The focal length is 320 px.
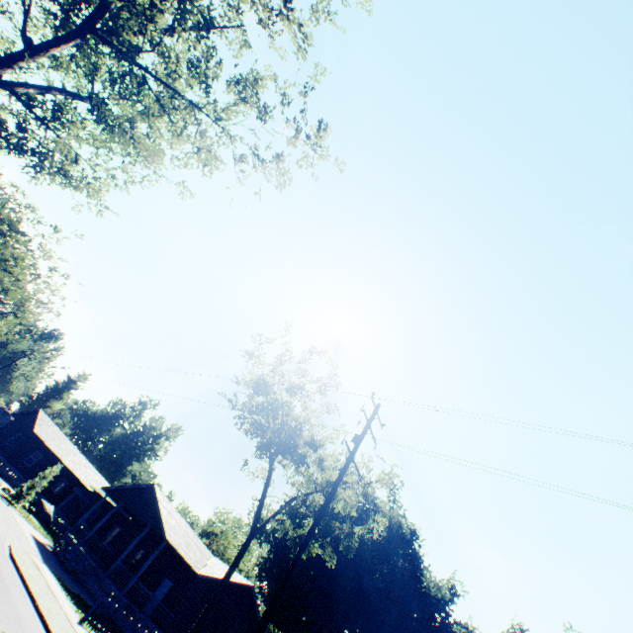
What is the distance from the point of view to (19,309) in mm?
73812

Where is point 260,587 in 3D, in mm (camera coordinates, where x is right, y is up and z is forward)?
(-7272, -35331, 41188)

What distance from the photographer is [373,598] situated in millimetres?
37031

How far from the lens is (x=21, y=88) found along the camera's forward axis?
42.4 ft

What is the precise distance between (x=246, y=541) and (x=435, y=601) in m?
36.1

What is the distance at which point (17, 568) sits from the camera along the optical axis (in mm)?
12711

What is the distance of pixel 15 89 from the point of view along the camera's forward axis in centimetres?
1274

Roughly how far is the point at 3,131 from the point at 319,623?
161 feet

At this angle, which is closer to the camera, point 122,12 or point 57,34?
point 122,12

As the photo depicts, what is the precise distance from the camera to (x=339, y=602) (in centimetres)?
3841

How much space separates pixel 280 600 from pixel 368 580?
37.1ft

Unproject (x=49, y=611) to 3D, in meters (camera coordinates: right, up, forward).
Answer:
(-9.46, -10.48, 11.23)

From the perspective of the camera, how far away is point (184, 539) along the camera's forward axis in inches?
960

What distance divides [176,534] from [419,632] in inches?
1419

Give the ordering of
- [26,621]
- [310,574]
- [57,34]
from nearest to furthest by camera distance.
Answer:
[26,621] → [57,34] → [310,574]

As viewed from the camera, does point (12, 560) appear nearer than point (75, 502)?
Yes

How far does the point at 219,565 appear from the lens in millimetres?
27594

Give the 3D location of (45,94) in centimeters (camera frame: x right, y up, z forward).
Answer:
(-1195, 977, 1393)

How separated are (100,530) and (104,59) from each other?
3932cm

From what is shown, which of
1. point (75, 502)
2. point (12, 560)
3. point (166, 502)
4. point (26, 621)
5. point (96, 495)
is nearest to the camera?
point (26, 621)

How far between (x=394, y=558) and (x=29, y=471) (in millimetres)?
46164

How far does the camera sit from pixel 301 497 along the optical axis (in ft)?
68.0

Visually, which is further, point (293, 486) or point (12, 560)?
point (293, 486)
